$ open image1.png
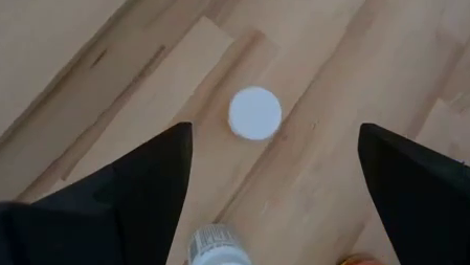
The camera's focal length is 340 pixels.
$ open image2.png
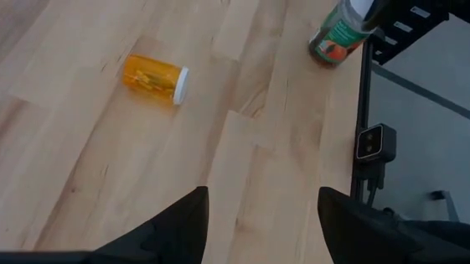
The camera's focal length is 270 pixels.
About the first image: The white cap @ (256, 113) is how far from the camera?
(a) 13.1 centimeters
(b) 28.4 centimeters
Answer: b
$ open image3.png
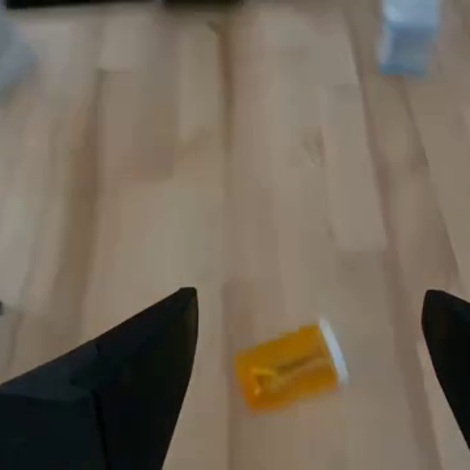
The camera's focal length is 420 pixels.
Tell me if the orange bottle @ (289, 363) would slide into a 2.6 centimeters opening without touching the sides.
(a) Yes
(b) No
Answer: b
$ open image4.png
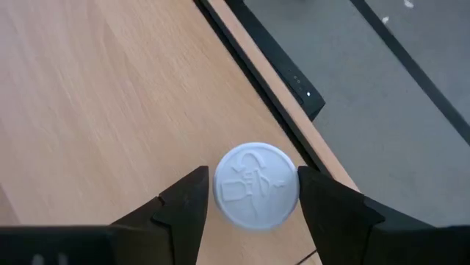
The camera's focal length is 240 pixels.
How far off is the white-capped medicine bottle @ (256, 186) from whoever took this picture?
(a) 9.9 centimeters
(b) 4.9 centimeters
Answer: a
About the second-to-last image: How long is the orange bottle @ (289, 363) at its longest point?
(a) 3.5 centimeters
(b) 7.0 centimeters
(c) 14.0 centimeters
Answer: b
